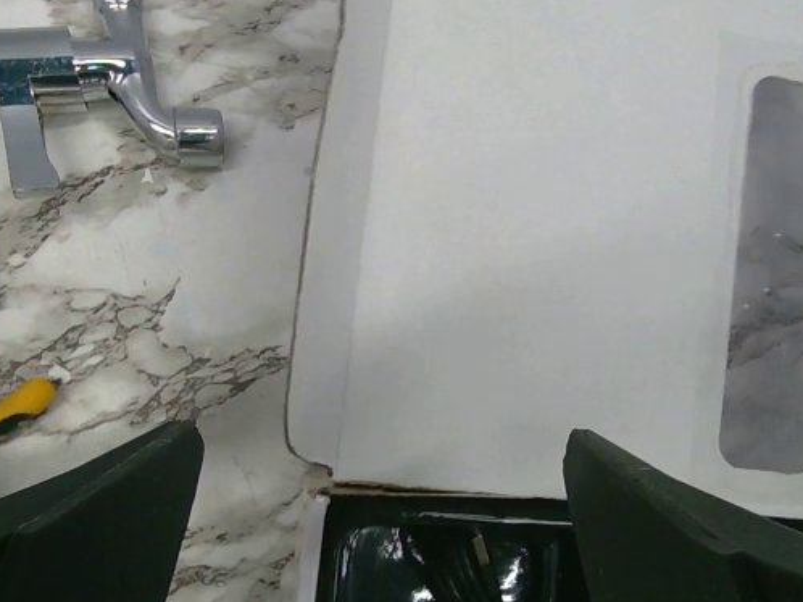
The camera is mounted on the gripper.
Along the approach direction, how far must the gripper still advance to reach the chrome fitting @ (108, 84), in cm? Return JSON. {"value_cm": 15.4}
Estimate how far the chrome fitting @ (108, 84) sits to the left or right of the gripper tips. I need it in cm. Return JSON. Positive means right. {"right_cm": -10.6}
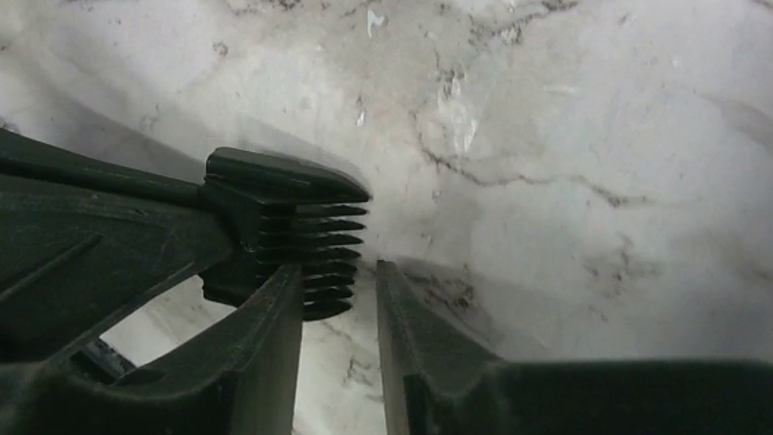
Along the approach direction, how far must the gripper still advance to reach the guard @ (286, 232), in cm? Return JSON. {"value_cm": 1.2}
Estimate how far the guard @ (286, 232) sits to the left or right of the gripper tips. I need it in cm. Return JSON. Positive means right. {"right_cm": -1.5}
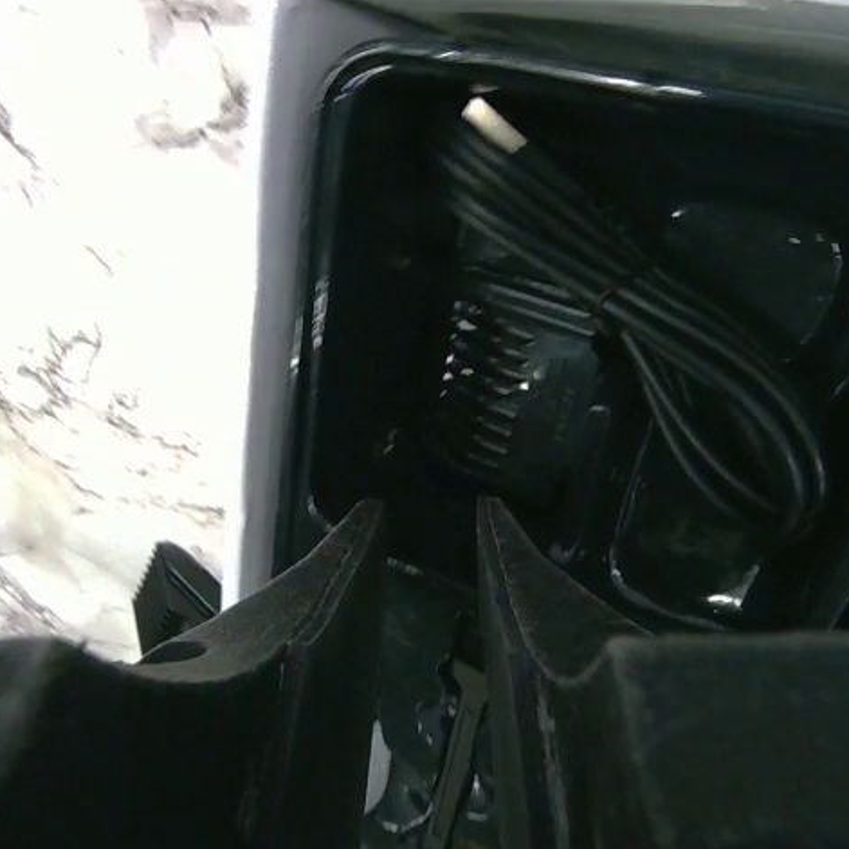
Along the approach direction, how far must the gripper still advance to reach the black tray @ (316, 345), in cm? Return JSON. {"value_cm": 2.2}
Estimate how far the black tray @ (316, 345) sits to the left or right of the gripper tips. I need it in cm. Return JSON. Positive means right. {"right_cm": -2.2}
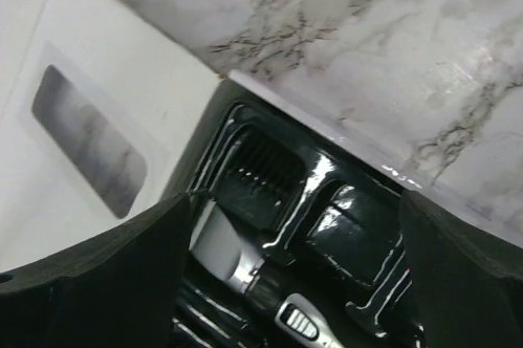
Estimate how far the clipper @ (288, 308) sits to the left or right of the gripper tips. I need it in cm. Return JSON. Use signs: + is right. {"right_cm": -0.6}
